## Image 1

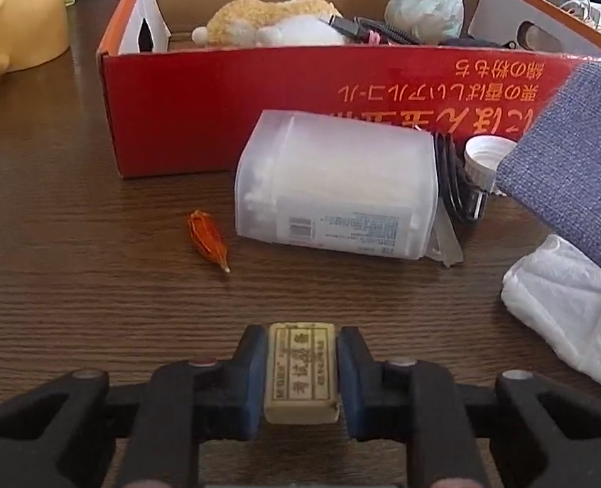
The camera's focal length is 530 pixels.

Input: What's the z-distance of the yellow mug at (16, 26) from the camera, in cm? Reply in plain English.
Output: Approximately 36.8 centimetres.
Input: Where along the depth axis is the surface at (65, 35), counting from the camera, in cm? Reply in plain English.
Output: The depth is 42.1 centimetres.
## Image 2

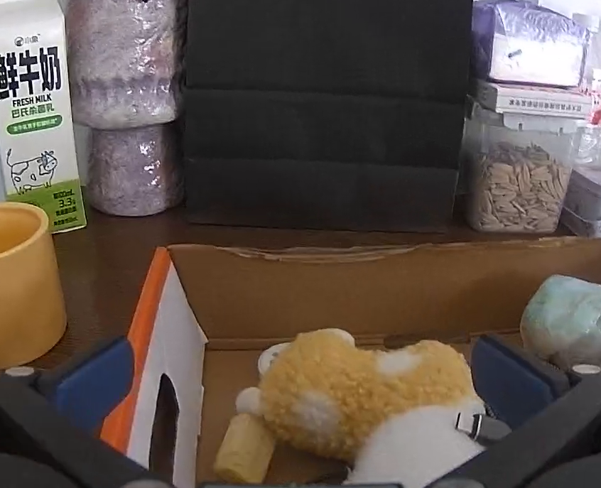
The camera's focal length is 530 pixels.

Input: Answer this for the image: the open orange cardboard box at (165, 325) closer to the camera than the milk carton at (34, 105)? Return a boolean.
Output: true
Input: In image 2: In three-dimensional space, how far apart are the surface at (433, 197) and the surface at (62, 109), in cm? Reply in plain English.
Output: roughly 34.6 centimetres
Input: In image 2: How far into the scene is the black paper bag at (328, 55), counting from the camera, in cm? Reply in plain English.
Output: It's roughly 44.0 centimetres from the lens.
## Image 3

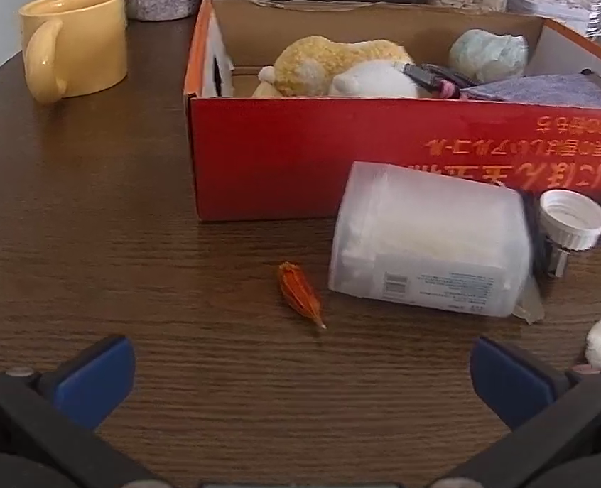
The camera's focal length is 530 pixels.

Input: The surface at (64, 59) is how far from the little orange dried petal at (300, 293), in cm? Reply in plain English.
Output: Looks like 30.0 centimetres.
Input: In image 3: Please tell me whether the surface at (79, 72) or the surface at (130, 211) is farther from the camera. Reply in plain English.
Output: My answer is the surface at (79, 72).
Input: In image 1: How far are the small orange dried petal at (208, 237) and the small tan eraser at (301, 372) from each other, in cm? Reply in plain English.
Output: It's about 11.0 centimetres.
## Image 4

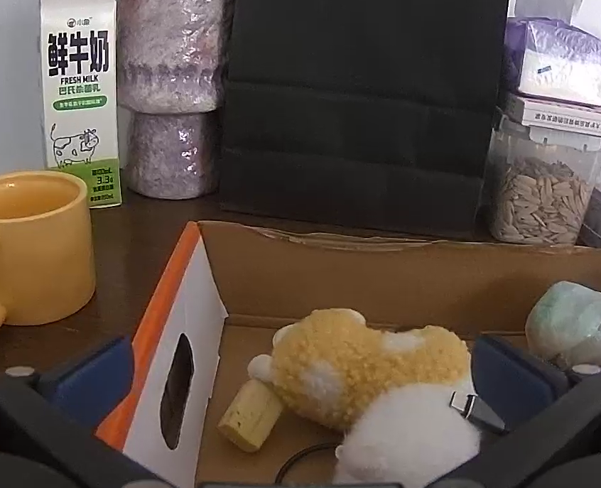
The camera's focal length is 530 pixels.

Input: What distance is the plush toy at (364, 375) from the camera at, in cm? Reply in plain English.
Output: Close to 23.1 centimetres.
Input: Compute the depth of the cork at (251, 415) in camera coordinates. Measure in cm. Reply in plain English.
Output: Its depth is about 24.1 centimetres.
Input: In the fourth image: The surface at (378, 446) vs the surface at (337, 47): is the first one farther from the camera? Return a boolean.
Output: false
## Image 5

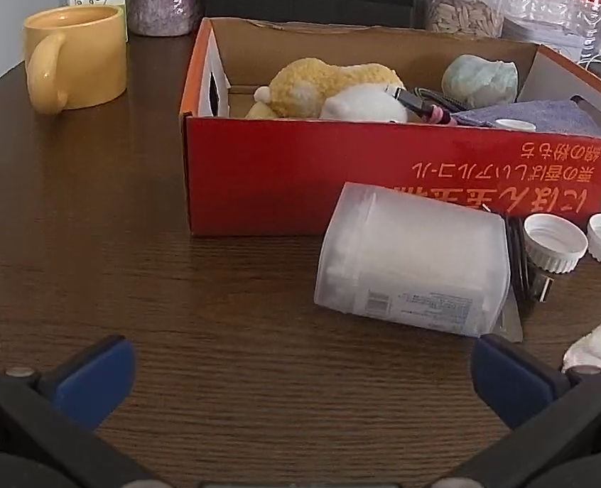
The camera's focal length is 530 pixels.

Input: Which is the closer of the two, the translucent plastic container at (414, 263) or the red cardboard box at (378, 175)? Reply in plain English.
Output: the translucent plastic container
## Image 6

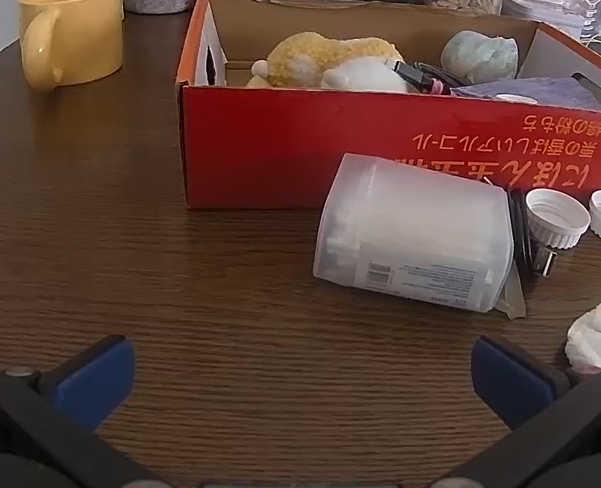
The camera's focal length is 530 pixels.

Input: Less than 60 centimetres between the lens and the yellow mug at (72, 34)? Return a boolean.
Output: true
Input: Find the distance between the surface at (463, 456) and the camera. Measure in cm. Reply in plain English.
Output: Estimated at 17.5 centimetres.
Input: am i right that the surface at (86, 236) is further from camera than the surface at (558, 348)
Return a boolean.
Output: true
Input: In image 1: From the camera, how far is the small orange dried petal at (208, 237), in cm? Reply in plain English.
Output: Close to 22.5 centimetres.
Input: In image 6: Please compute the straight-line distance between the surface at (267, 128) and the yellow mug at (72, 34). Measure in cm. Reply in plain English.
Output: Around 24.5 centimetres.
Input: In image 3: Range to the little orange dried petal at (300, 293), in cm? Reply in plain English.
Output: Approximately 22.6 centimetres.
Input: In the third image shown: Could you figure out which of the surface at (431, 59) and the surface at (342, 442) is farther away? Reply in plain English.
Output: My answer is the surface at (431, 59).
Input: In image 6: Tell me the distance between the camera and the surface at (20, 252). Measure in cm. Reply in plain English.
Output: 24.3 centimetres from the camera.
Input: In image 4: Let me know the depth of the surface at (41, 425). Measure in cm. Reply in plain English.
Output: It's roughly 7.4 centimetres from the lens.
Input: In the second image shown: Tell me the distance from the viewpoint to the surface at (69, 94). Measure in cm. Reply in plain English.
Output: 45.0 centimetres.
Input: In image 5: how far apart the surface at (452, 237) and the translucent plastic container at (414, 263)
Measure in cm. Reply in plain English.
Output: I get 2.6 centimetres.
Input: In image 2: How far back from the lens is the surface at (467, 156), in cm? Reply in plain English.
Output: I'd say 49.4 centimetres.
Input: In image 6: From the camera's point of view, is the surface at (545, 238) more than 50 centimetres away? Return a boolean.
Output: false
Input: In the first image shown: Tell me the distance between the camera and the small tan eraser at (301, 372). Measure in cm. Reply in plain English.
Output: That's 12.8 centimetres.
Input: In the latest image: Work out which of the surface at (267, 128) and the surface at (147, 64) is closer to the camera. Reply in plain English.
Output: The surface at (267, 128) sits closer.
